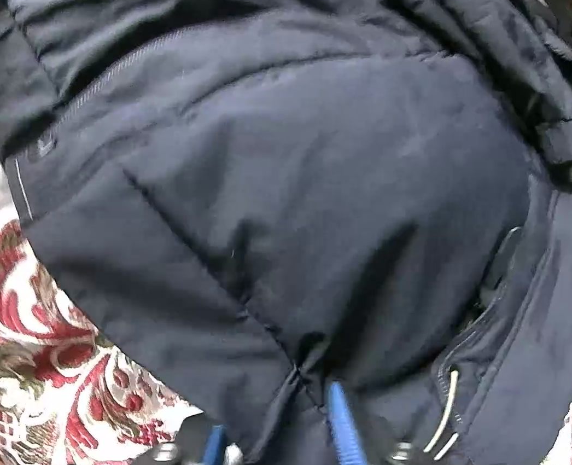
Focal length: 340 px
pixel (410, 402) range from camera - 12.5 centimeters
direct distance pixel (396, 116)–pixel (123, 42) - 13.8 centimeters
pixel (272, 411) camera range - 10.1 centimeters
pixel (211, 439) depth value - 7.6 centimeters
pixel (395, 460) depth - 6.4 centimeters
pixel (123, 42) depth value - 13.5 centimeters
